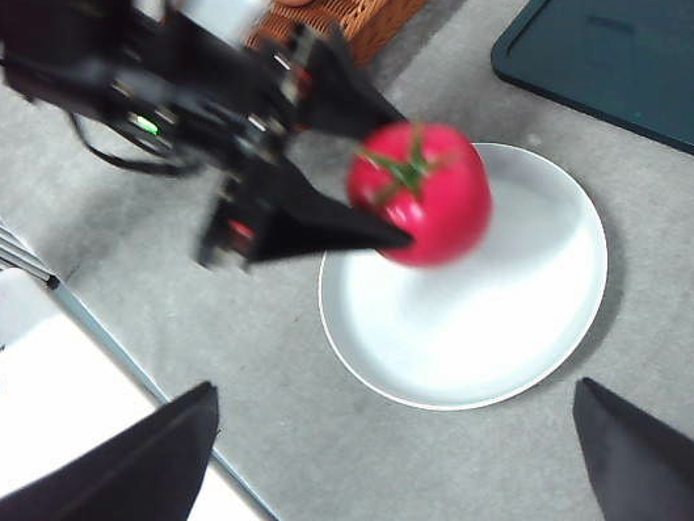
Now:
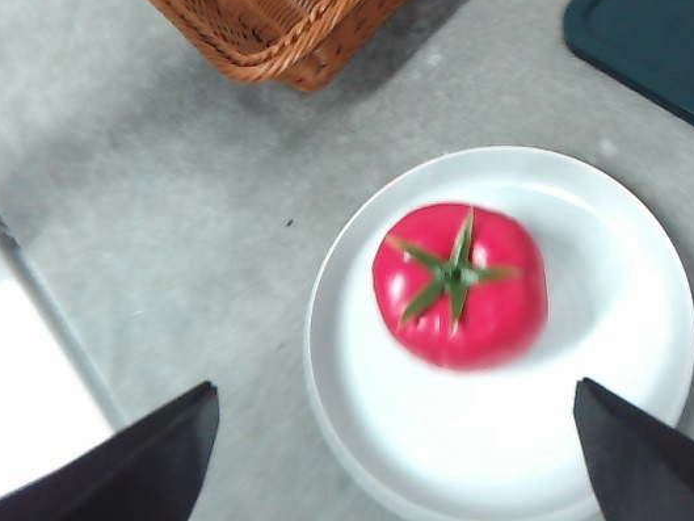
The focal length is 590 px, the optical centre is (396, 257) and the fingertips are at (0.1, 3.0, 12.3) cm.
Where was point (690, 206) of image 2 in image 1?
[597, 171]
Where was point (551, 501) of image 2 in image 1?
[521, 378]
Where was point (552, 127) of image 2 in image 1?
[490, 130]
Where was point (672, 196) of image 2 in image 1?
[583, 165]
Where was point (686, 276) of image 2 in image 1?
[597, 211]
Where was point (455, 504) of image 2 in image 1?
[451, 397]
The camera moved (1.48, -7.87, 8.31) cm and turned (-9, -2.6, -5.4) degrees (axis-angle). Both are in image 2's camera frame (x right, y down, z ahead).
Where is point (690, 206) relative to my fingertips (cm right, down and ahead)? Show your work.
Same point in image 1: (597, 171)
Lens distortion: small
With the camera's turn undone = (597, 171) rotated by (9, 2.6, 5.4) degrees = (647, 93)
Parallax in y = 93 - 206 = -113 px
Pixels from centre = 93 - 257 = -164 px
Depth = (focal length * move down - pixels from centre * move ahead) / parallax = (590 * (-7.87) - (-164) * 8.31) / (-113) = (-4643.3 - (-1362.84)) / (-113) = -3280.46 / (-113) = 29.0 cm
Right of the camera = (x - centre x) * depth / focal length = (690 - 396) * 29.0 / 590 = 14.5 cm
Down from the camera = (y - centre y) * depth / focal length = (206 - 257) * 29.0 / 590 = -2.5 cm
Offset = (right, down, depth) - fingertips = (14.5, -2.5, 29.0) - (0.1, 3.0, 12.3) = (14.4, -5.5, 16.7) cm
Is that point where the fingertips would close? no
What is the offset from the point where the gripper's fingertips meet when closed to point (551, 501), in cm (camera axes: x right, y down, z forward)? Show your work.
Same point in image 1: (521, 378)
Lens distortion: small
With the camera's turn undone = (521, 378) rotated by (9, 2.6, 5.4) degrees = (539, 297)
Parallax in y = 297 - 501 = -204 px
Pixels from centre = 297 - 257 = 40 px
Depth = (focal length * move down - pixels from centre * move ahead) / parallax = (590 * (-7.87) - 40 * 8.31) / (-204) = (-4643.3 - 332.4) / (-204) = -4975.7 / (-204) = 24.4 cm
Right of the camera = (x - centre x) * depth / focal length = (551 - 396) * 24.4 / 590 = 6.4 cm
Down from the camera = (y - centre y) * depth / focal length = (501 - 257) * 24.4 / 590 = 10.1 cm
Offset = (right, down, depth) - fingertips = (6.4, 10.1, 24.4) - (0.1, 3.0, 12.3) = (6.3, 7.1, 12.1) cm
Is that point where the fingertips would close? no
